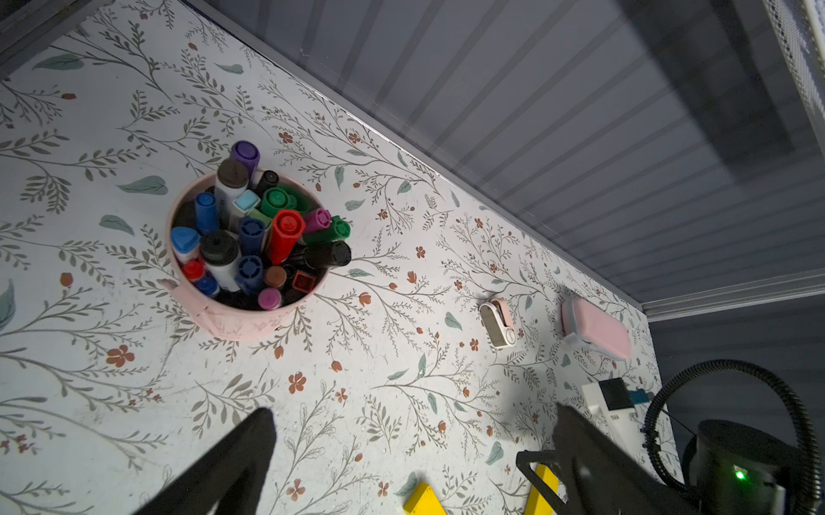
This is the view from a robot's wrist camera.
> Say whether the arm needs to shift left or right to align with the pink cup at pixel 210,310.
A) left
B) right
A)
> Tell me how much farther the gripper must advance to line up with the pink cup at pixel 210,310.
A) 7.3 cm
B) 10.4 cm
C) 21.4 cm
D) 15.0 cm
A)
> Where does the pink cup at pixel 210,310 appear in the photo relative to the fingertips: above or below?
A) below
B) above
B)
